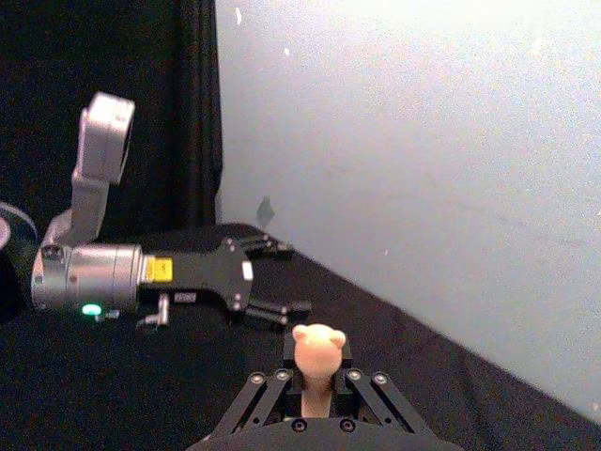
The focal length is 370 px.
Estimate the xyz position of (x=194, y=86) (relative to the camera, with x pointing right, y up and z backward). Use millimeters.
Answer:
(-240, 322, -856)

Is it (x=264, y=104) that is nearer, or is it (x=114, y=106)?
(x=114, y=106)

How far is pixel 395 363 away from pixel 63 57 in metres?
0.810

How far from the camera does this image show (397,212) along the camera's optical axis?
21.42 inches

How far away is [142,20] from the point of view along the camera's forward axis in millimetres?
784

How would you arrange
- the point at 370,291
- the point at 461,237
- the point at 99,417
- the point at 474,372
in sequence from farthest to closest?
the point at 370,291 → the point at 461,237 → the point at 474,372 → the point at 99,417

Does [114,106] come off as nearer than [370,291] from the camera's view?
Yes

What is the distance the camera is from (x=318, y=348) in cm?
13.6

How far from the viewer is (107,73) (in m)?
0.773

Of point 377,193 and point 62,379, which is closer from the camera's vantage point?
point 62,379

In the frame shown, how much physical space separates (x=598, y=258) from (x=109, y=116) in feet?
1.455

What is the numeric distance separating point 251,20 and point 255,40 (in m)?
0.044

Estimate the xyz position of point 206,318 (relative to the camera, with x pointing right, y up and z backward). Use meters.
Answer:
(-0.124, -0.126, -0.497)

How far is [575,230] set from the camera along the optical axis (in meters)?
0.374

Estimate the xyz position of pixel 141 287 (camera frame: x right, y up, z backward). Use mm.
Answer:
(-129, -51, -303)

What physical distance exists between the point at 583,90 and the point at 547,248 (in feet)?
0.527

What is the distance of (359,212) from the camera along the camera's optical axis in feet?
1.984

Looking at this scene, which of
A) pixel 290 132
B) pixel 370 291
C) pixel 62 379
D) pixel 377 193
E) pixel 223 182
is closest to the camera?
pixel 62 379

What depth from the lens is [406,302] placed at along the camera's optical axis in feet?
1.818

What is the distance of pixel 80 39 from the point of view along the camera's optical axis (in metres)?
0.726

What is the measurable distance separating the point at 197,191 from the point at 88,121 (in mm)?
729

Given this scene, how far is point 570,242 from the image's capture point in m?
0.378

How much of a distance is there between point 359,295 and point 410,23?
1.293 feet
